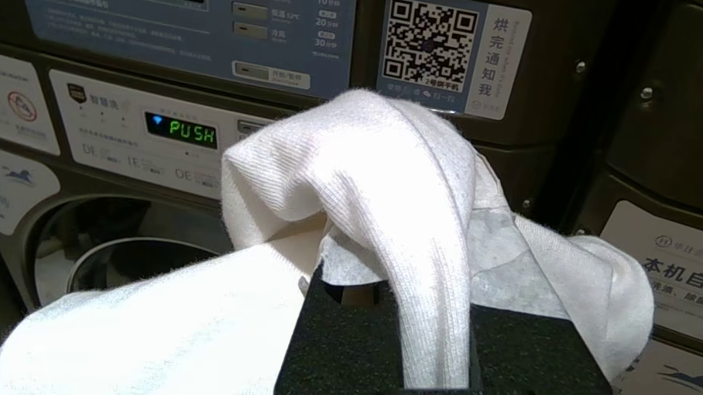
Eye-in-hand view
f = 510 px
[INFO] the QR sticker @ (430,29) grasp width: 61 millimeters
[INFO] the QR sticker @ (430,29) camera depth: 351 millimeters
